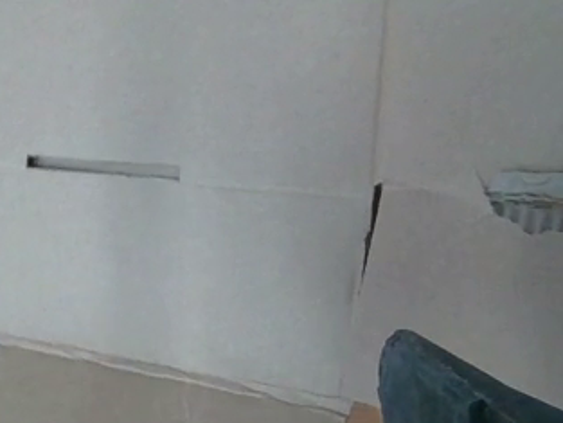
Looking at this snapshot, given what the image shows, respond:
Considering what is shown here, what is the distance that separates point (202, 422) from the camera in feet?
0.792

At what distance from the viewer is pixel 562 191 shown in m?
0.211

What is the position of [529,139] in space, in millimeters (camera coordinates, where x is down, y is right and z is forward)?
(-19, 64, 213)

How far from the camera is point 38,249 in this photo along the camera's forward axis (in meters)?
0.263

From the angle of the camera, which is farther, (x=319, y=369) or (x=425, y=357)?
(x=319, y=369)

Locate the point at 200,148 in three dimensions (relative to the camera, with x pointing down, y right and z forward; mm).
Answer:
(-20, -26, 242)

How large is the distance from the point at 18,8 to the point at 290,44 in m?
0.099

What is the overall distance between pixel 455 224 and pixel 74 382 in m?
0.136

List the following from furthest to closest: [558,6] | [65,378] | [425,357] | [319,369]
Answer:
[65,378]
[319,369]
[558,6]
[425,357]

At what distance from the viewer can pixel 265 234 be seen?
0.237 metres

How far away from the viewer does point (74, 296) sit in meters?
0.260

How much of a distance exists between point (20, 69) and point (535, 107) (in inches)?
6.51

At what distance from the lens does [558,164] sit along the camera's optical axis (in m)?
0.212

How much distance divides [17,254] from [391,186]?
13.4cm

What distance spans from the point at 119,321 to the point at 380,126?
10.7 cm

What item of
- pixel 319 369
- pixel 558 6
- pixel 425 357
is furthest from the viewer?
pixel 319 369

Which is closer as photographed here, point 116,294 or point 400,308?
point 400,308

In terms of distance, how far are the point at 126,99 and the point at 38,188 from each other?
46mm

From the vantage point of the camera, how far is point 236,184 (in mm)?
239

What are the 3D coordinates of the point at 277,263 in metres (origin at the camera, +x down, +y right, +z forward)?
(0.016, -0.002, 0.236)

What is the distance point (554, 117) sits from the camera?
0.692ft

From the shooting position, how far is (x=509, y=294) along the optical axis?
0.215 meters

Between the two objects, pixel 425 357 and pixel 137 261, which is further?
pixel 137 261
